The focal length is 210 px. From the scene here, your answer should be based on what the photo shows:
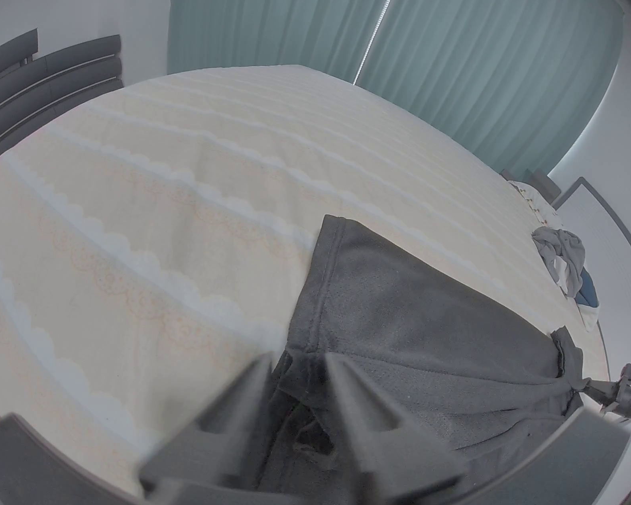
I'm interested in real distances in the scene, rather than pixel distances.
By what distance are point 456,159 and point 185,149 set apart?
2.507 feet

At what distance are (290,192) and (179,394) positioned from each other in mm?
169

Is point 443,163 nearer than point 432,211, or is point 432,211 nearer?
point 432,211

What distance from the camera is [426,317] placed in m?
0.142

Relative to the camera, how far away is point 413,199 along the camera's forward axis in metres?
0.263

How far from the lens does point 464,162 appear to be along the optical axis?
0.627m

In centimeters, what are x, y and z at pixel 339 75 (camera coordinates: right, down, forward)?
(18.0, -116.8, 111.4)

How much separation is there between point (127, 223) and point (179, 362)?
0.101 metres

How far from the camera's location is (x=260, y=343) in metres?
0.103

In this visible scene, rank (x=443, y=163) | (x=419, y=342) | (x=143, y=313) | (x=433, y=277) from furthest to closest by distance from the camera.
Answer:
1. (x=443, y=163)
2. (x=433, y=277)
3. (x=419, y=342)
4. (x=143, y=313)

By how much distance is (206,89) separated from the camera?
306mm

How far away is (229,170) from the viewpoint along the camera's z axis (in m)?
0.174

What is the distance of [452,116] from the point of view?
1.126 metres

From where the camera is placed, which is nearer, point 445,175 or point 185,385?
point 185,385

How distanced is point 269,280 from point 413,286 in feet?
0.361

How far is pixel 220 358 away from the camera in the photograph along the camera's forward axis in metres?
0.091

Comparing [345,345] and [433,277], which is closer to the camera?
[345,345]

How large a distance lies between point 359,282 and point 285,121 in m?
0.273

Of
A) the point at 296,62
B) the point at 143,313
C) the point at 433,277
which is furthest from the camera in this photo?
the point at 296,62

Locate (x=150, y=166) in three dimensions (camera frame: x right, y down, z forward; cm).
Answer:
(-14.8, -8.0, 14.5)

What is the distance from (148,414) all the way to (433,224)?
30.9 centimetres

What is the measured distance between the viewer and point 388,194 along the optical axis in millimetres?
245

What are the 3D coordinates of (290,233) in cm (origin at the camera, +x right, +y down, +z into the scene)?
(-1.9, -1.4, 15.5)
